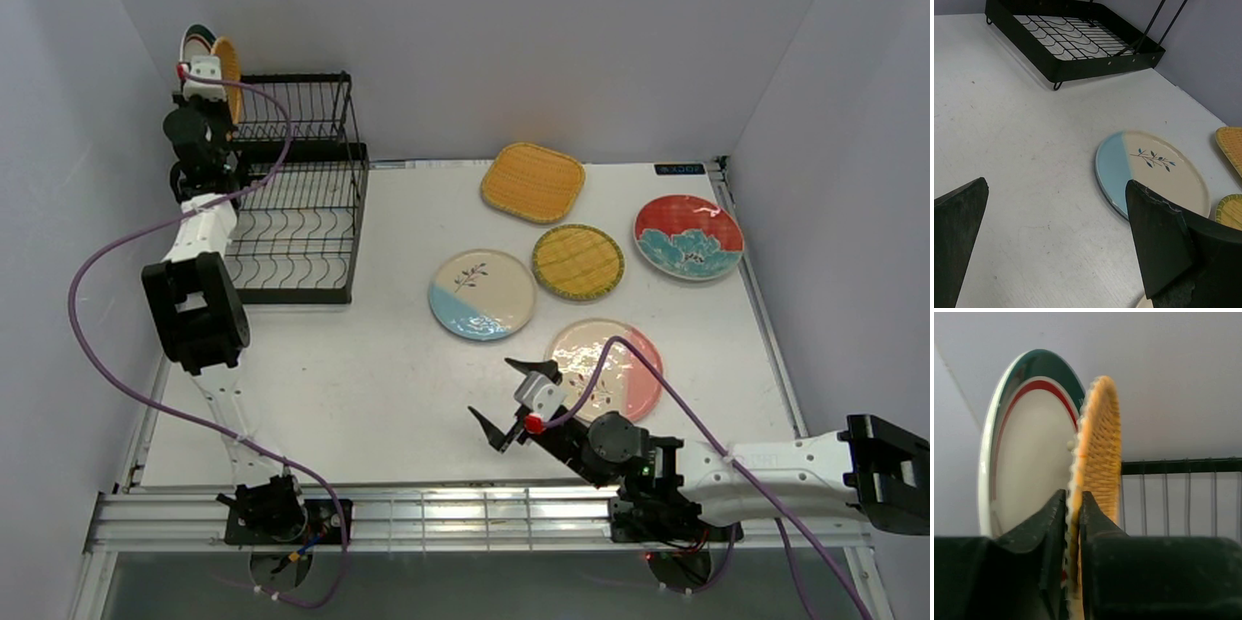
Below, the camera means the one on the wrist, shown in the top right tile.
jaw tip to the cream-blue plate @ (1153, 170) distance (millimetres): 328
